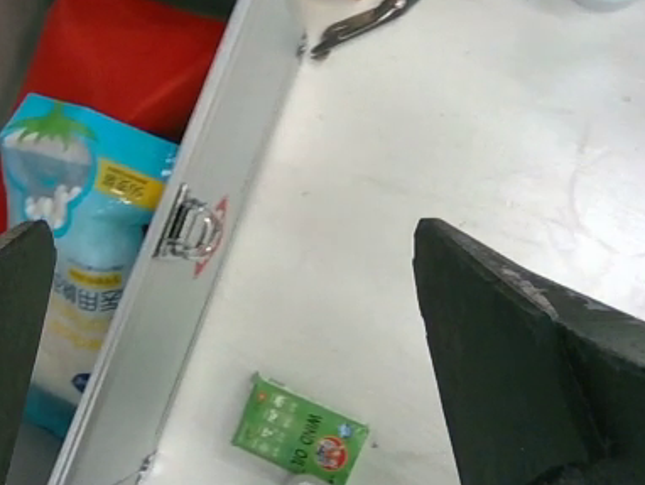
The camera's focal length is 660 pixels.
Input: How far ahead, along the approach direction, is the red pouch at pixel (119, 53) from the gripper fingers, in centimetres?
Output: 17.3
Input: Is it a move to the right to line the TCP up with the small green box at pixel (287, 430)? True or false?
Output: true
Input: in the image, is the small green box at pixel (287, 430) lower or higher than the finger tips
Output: lower
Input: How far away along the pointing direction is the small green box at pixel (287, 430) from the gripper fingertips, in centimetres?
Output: 1.5
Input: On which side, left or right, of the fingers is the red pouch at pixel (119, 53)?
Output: left
